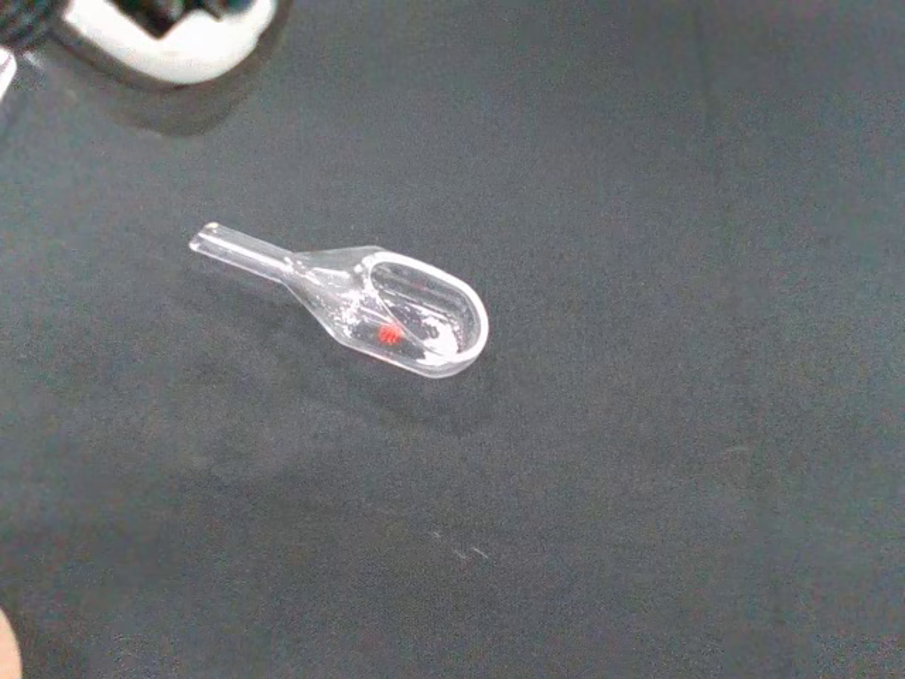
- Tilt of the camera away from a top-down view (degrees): 35
